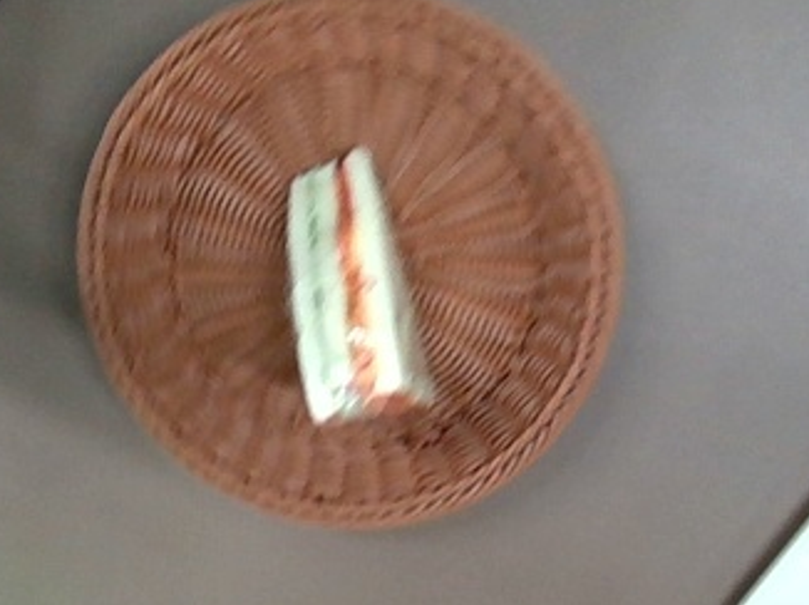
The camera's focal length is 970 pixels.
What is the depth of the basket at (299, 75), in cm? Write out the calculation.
Real size ≈ 29.3 cm
Edges: (158, 60), (546, 447)
Apparent size = √((546 − 158)² + (447 − 60)²) = 548 px
Depth = focal length × real size / apparent size = 970 × 29.3 / 548 = 51.9 cm
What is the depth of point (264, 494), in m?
0.562
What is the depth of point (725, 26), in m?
0.524
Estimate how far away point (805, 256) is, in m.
0.557
